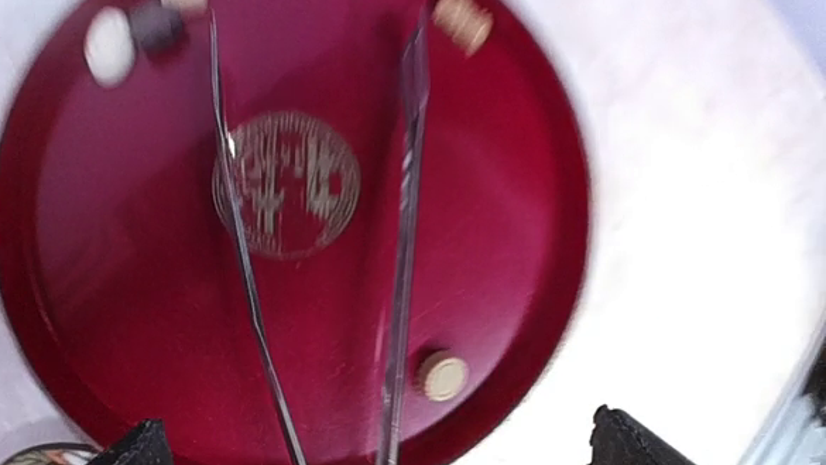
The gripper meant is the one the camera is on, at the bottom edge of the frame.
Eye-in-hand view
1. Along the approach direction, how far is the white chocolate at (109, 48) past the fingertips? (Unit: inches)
Around 6.8 inches to go.
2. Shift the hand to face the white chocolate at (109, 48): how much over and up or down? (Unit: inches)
Just 5.4 inches left and 2.3 inches up.
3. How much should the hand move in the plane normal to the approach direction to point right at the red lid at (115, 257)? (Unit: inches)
The gripper should go 5.0 inches left and 1.3 inches down.
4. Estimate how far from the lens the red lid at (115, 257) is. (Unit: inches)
The depth is 8.6 inches.
